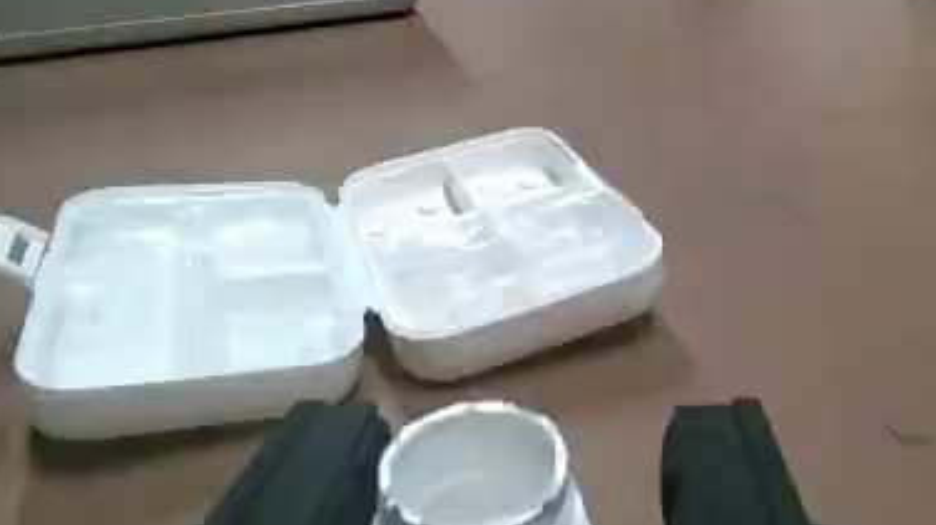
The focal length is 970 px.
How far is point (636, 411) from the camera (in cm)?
22.6
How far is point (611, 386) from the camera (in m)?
0.235
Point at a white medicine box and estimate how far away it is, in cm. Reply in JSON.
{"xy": [187, 302], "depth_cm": 24.6}
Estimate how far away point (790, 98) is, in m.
0.428
